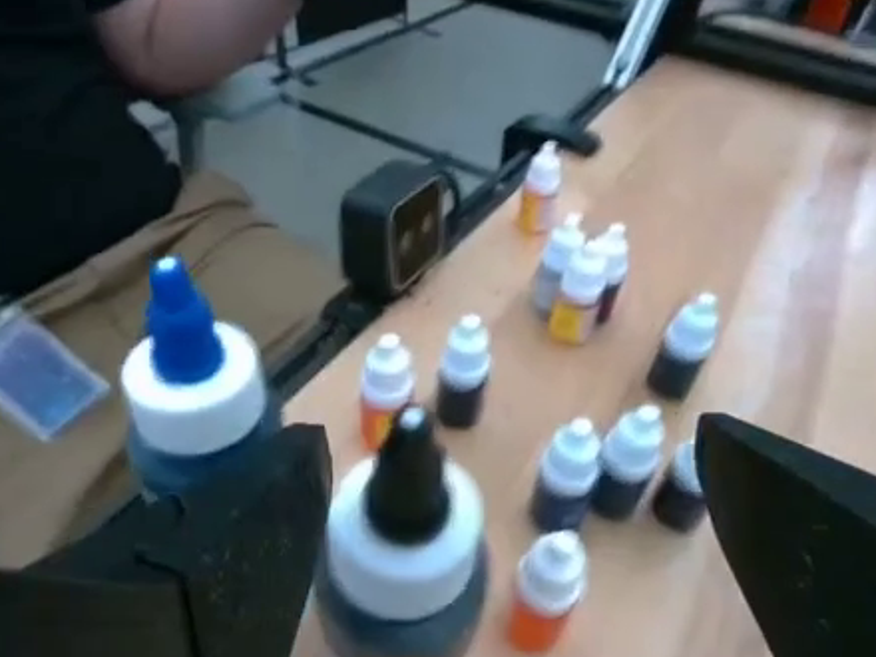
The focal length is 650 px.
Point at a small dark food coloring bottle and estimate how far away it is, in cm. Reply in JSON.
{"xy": [466, 353], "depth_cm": 22.7}
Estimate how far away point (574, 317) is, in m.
0.281
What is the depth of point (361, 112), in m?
2.347
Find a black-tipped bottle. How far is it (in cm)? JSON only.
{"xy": [401, 616], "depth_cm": 11.3}
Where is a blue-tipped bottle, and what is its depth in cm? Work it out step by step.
Location: (194, 381)
Edges: (126, 397), (251, 339)
Span in the image = sqrt((251 - 126)**2 + (397 - 339)**2) = 138 px
Physical span ~ 2.7 cm
Distance from the camera = focal length * physical span / span in the image = 650 * 2.7 / 138 = 12.7 cm
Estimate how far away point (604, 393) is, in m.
0.270
